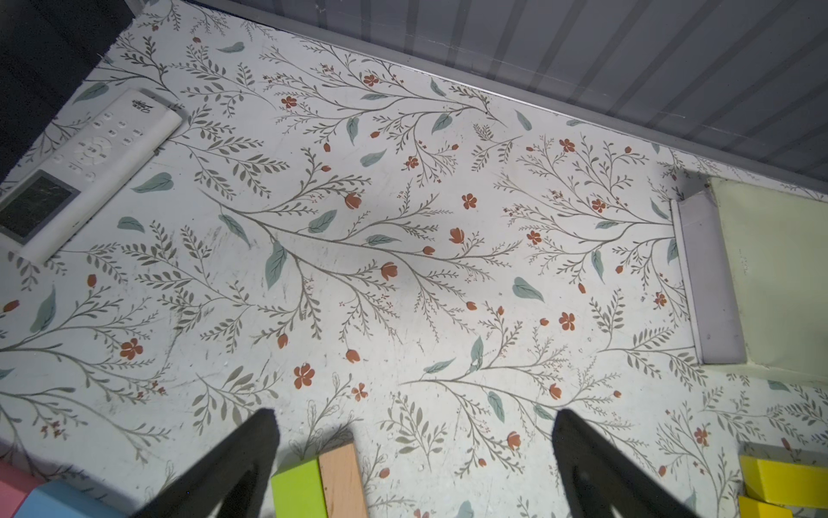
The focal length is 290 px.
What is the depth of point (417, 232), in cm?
27.9
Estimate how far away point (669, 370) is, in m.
0.27
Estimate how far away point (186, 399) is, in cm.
21.1
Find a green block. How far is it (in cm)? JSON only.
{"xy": [297, 484], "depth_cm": 19.3}
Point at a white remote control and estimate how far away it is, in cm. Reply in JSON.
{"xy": [90, 155], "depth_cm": 24.1}
